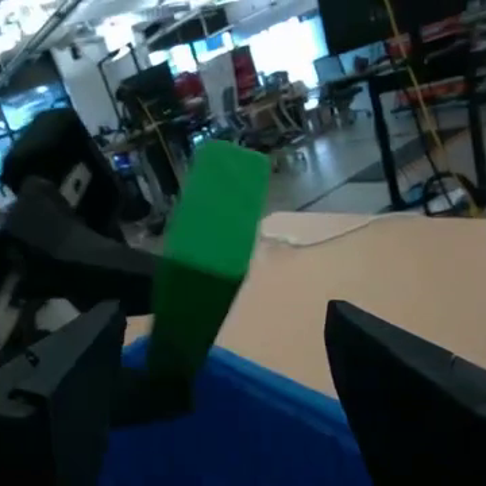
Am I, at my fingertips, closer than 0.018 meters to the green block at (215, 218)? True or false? False.
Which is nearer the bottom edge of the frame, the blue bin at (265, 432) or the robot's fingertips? The blue bin at (265, 432).
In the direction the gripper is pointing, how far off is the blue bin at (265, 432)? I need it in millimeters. Around 202 millimeters.
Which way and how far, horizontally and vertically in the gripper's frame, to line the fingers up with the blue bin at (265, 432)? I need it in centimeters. Right: 6.4 centimeters, down: 23.1 centimeters.
